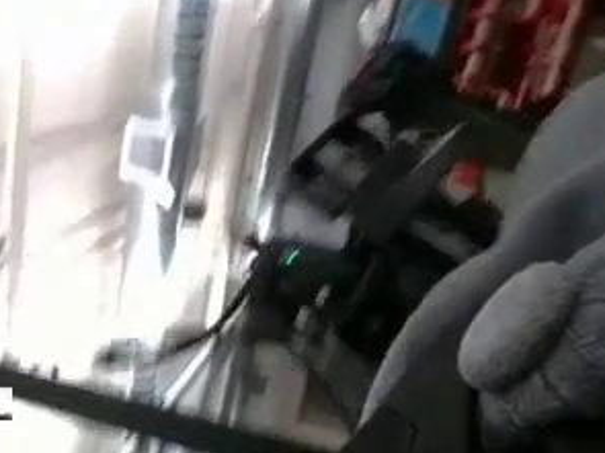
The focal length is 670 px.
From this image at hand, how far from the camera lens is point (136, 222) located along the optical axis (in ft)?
14.757

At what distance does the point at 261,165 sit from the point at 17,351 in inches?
80.50

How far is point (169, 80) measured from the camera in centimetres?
422.3

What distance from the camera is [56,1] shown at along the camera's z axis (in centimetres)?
345.8

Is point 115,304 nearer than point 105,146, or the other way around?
point 105,146

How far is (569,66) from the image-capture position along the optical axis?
2.016 meters

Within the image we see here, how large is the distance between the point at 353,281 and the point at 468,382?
31.2 centimetres

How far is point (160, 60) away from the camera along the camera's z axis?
4.247 metres

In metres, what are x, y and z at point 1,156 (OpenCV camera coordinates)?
(-1.411, -0.330, 3.423)

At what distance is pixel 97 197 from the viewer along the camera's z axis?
4209mm

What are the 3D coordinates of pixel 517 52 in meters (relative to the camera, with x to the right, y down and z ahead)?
(0.699, -0.566, 2.077)

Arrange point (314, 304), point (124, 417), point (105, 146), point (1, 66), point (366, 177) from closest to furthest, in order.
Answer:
1. point (366, 177)
2. point (314, 304)
3. point (124, 417)
4. point (1, 66)
5. point (105, 146)

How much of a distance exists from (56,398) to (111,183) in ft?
12.097

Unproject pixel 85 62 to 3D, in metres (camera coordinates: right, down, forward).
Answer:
(-1.142, -0.879, 3.797)

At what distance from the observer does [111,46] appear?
3.943 metres

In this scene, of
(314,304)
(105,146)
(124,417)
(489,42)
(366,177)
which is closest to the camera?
(366,177)

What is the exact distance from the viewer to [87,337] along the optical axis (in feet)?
14.661

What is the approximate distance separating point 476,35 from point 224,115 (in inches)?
111.99

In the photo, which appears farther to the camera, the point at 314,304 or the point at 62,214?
the point at 62,214

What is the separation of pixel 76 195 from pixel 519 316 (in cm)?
415.8

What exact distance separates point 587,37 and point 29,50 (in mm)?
2609

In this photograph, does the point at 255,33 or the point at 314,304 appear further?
the point at 255,33

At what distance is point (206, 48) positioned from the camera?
14.096 feet
